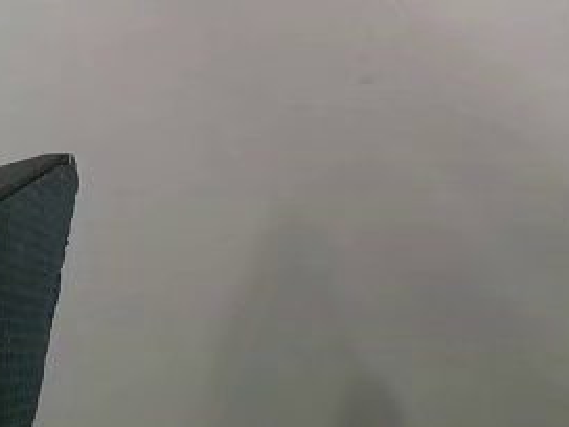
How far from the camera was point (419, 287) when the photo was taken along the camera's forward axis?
6.21 inches

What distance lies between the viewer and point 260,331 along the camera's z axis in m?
0.15

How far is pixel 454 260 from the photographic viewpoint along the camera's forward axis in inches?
6.38

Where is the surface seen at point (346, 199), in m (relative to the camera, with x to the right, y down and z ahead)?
(0.013, -0.003, 0.173)

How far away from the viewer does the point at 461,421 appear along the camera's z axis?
0.14 metres

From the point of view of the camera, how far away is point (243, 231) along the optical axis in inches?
6.56

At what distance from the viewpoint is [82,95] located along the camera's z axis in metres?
0.19

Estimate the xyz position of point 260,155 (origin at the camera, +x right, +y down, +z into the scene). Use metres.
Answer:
(-0.005, -0.013, 0.180)

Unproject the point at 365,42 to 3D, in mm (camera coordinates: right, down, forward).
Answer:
(21, -43, 207)

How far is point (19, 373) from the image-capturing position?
0.273 ft

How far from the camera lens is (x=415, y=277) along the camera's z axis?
0.524 feet

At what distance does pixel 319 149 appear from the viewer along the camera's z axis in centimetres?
18.2
